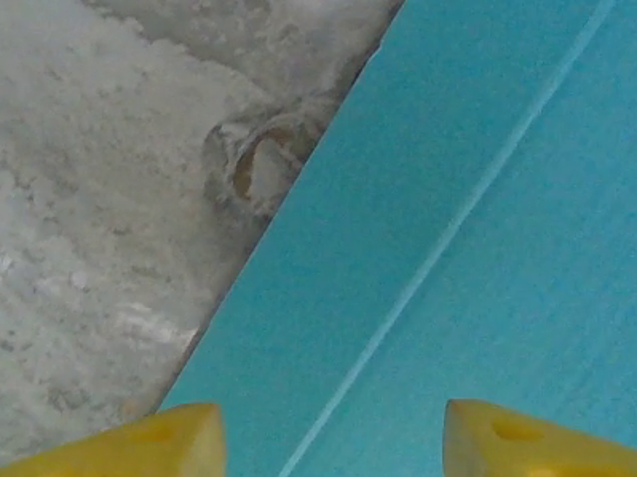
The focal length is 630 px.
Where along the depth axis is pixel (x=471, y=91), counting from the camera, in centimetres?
Approx. 11.1 centimetres
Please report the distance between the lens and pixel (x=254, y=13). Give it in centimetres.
Approx. 10.1 centimetres
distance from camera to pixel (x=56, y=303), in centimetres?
Approx. 11.7 centimetres
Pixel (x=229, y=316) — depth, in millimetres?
Approx. 123 millimetres
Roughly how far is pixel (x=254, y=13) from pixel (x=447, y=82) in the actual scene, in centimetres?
Approx. 3.6 centimetres
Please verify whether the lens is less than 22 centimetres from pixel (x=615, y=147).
Yes
